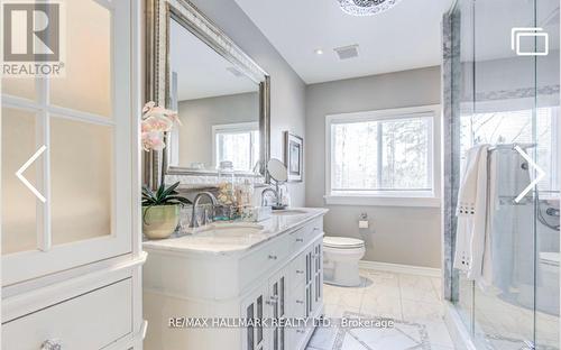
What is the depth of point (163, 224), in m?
1.13
